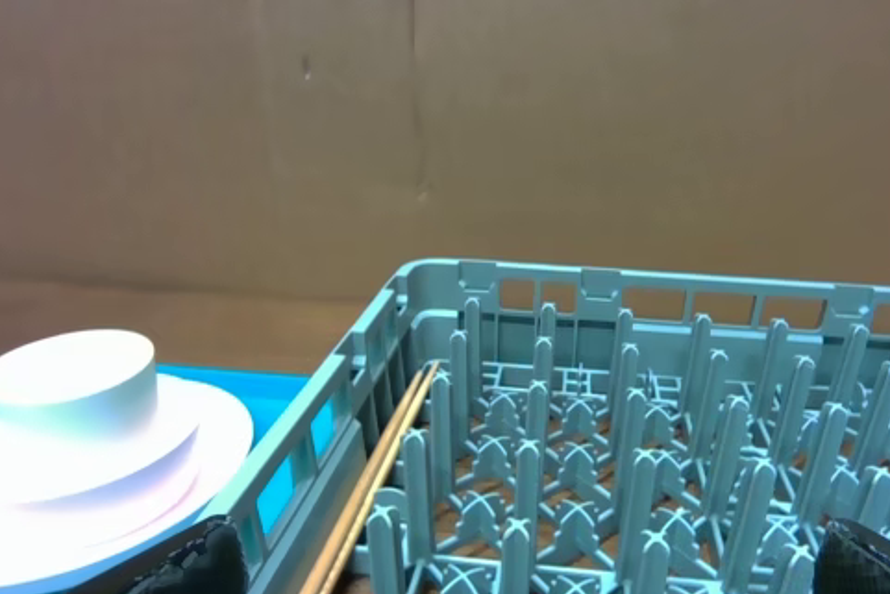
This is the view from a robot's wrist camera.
- what's the side-to-side gap from the fingers to the plate at pixel (x=52, y=500)
Give it in cm. Use signs: + is left.
= 22.7
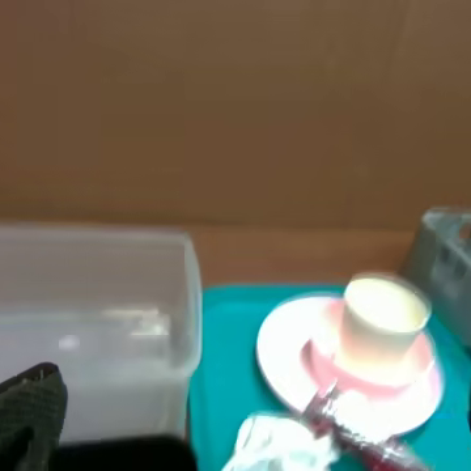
- what's the side-to-side gap from the fingers to the tissue at pixel (x=275, y=446)
Give it in cm. Count left as positive.
= -0.5
